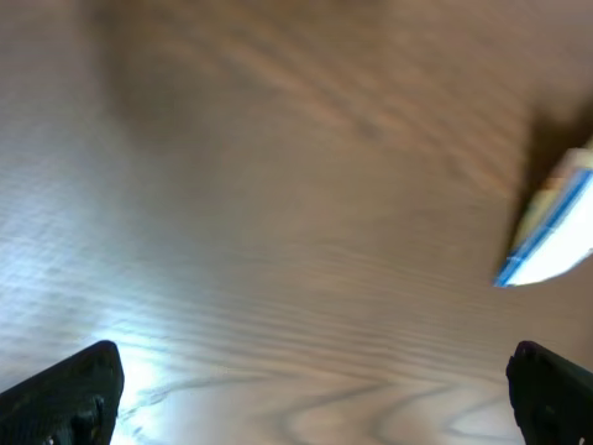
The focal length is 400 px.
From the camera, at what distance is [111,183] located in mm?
212

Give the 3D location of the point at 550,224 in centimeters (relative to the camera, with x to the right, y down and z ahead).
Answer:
(19.5, 0.1, 29.9)

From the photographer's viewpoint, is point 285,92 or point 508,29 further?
point 508,29

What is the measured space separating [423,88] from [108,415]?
0.25 m

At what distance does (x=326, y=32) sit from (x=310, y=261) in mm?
142

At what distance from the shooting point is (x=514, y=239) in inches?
13.55

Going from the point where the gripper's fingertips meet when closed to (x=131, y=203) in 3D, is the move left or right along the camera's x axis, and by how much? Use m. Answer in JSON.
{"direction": "left", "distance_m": 0.091}

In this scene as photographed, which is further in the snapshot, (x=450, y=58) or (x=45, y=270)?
(x=450, y=58)

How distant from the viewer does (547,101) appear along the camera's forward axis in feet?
1.02

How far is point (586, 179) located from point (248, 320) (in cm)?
25.2

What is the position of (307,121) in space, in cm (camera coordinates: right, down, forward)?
(0.7, -6.1, 24.2)

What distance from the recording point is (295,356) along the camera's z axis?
0.29m

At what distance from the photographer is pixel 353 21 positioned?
23.5cm

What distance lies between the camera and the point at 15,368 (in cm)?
22.1

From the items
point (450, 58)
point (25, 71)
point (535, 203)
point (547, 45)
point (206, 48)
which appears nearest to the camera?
point (25, 71)

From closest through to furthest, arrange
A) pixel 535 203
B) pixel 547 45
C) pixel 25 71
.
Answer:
1. pixel 25 71
2. pixel 547 45
3. pixel 535 203

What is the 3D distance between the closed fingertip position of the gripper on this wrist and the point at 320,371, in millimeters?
224

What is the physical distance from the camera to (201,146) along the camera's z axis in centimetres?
22.4

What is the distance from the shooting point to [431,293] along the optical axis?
1.068 feet

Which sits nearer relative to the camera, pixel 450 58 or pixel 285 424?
pixel 450 58

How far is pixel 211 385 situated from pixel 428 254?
18.5 centimetres

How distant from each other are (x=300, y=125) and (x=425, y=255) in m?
0.15

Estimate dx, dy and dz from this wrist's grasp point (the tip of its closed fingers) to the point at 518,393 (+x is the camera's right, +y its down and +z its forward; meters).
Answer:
(0.048, 0.006, -0.005)

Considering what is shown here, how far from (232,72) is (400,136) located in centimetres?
12.0

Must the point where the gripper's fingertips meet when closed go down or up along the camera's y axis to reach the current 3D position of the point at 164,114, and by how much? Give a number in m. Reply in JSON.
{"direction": "up", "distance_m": 0.090}

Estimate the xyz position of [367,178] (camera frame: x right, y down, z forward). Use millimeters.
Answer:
(48, -30, 270)

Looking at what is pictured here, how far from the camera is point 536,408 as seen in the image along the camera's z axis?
82mm
